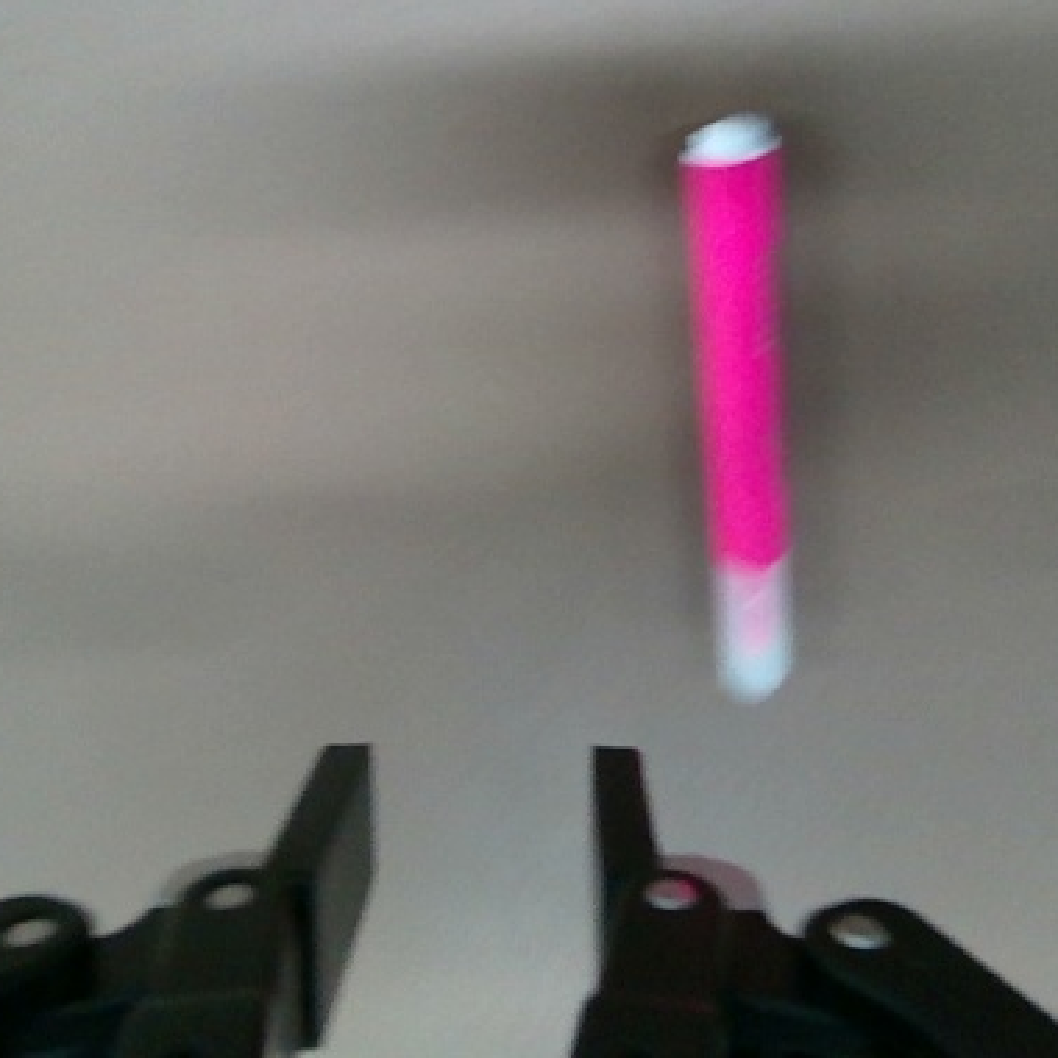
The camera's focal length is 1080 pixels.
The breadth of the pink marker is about 17 mm.
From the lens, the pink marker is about 202 mm away.
